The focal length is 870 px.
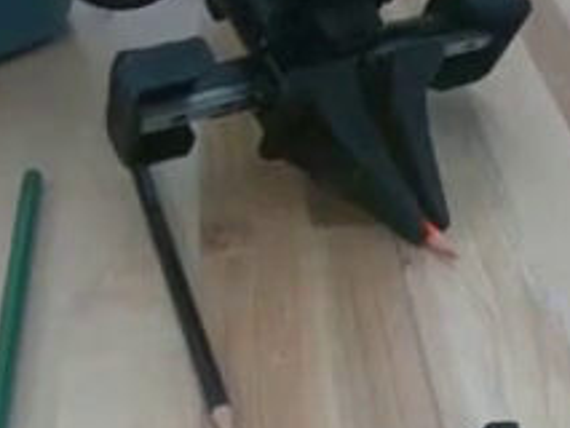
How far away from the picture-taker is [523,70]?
0.468m

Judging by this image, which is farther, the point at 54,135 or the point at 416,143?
the point at 54,135

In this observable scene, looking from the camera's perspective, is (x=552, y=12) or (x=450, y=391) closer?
(x=450, y=391)

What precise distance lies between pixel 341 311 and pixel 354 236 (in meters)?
0.045

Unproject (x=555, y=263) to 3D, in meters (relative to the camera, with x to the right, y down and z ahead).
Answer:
(0.110, 0.019, 0.344)

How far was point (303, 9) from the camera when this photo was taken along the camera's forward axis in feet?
1.172

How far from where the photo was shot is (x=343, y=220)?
372mm

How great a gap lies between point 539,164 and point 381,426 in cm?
17.2

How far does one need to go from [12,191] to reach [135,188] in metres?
0.048

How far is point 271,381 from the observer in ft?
0.997

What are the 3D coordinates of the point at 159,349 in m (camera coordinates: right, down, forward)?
(-0.042, 0.048, 0.319)

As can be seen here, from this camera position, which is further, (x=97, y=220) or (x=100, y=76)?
(x=100, y=76)

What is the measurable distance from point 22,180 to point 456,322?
19.2 centimetres

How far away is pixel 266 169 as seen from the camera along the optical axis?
1.315 feet

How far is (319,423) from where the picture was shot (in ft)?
0.944

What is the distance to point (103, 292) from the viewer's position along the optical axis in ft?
1.124

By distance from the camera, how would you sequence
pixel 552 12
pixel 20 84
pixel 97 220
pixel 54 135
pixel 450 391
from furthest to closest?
pixel 552 12
pixel 20 84
pixel 54 135
pixel 97 220
pixel 450 391

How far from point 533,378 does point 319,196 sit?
131mm

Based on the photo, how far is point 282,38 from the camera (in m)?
0.359

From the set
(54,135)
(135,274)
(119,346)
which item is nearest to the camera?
(119,346)

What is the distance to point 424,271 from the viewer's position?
0.344 meters

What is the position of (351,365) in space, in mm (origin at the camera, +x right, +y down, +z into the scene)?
(24, 53, 307)

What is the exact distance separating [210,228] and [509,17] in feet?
0.528
